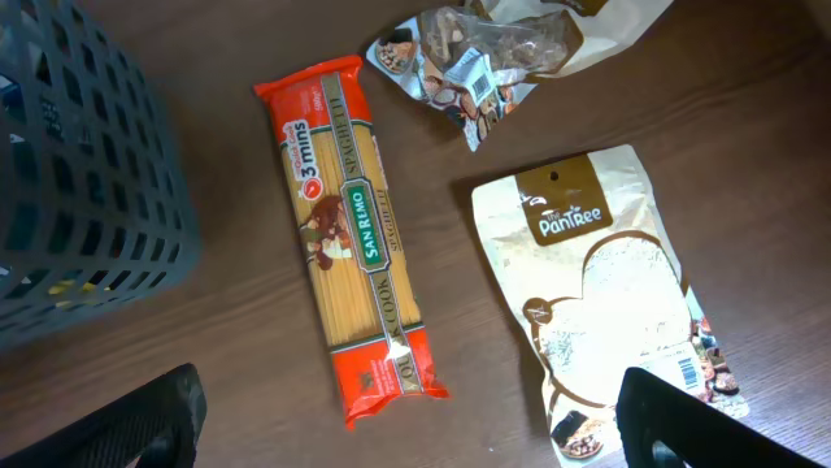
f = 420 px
[INFO] gap fingertips the crumb pouch at column 610, row 286 (m): 0.30
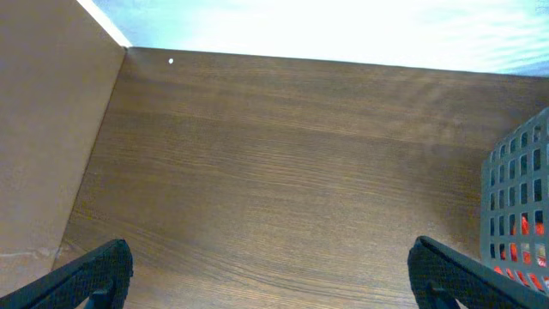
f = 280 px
[INFO] gap fingertips the basket at column 519, row 206 (m): 0.39
